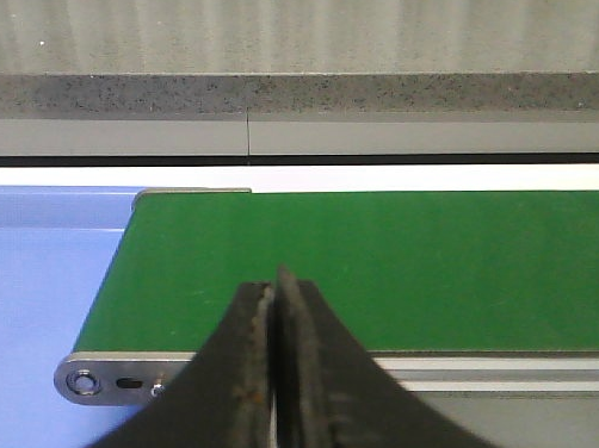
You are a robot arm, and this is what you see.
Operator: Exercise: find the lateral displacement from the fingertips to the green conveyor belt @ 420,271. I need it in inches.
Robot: 3.2 inches to the right
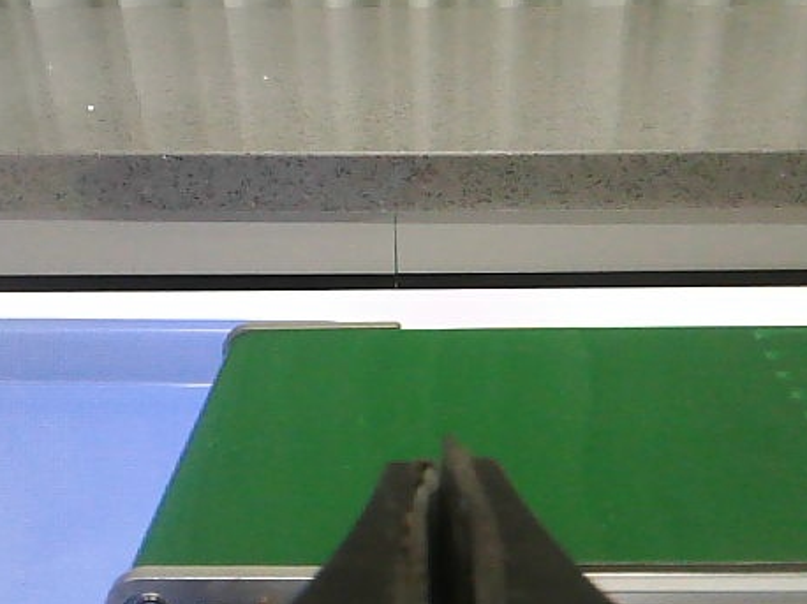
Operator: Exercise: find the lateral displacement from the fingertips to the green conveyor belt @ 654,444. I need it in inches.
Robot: 3.2 inches to the right
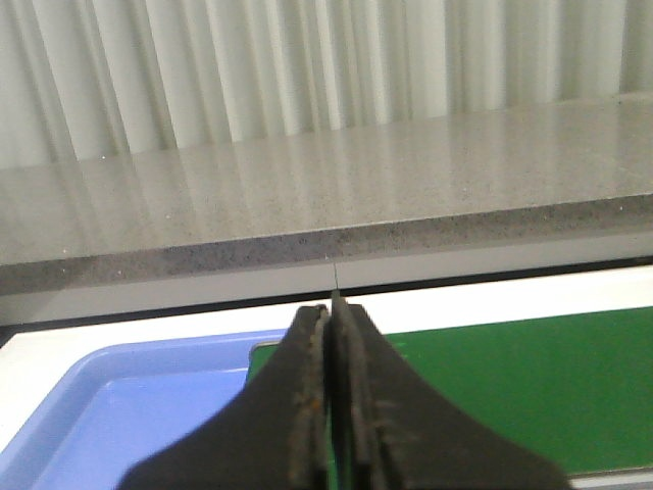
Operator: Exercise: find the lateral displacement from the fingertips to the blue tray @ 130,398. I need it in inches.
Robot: 7.2 inches to the left
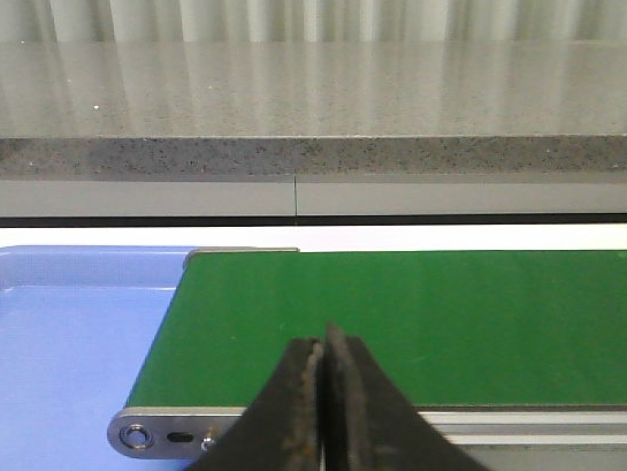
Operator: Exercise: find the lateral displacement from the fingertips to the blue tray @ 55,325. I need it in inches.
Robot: 7.6 inches to the left
